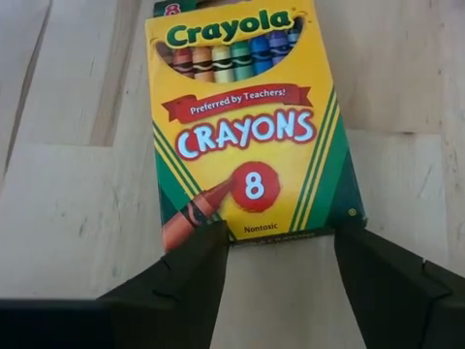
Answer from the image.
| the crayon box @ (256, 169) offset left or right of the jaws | 0.9 cm to the left |
